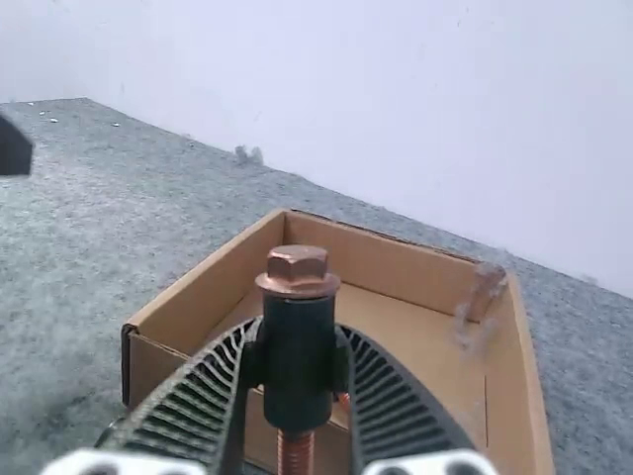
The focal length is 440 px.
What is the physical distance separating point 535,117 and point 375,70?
0.515 ft

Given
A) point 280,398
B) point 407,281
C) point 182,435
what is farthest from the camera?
point 407,281

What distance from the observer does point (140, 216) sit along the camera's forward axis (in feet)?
1.23

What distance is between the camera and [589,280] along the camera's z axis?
1.440ft

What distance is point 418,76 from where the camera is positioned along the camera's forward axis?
430 mm

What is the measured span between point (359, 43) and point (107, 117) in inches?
14.42

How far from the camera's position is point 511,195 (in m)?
0.44

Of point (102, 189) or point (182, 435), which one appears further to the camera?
point (102, 189)

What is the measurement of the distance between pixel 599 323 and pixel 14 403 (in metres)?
0.42

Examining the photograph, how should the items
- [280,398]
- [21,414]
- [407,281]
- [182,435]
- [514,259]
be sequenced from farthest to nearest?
1. [514,259]
2. [407,281]
3. [21,414]
4. [280,398]
5. [182,435]

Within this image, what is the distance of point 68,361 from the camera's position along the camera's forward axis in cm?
21.7

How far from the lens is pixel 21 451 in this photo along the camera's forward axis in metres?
0.17

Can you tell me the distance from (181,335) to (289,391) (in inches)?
5.13

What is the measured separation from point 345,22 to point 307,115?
4.03 inches

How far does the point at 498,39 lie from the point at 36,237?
0.40m

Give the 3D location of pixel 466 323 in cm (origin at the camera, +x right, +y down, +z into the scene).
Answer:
(10.0, 6.0, 31.7)

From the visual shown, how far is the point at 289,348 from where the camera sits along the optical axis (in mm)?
111

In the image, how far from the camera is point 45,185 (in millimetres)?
388

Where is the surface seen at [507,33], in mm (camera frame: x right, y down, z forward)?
(157, -177, 385)

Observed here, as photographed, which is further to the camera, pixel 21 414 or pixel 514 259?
pixel 514 259

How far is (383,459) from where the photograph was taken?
77 millimetres

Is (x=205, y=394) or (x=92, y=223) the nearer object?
(x=205, y=394)

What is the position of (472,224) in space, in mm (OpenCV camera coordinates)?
(153, -15, 465)
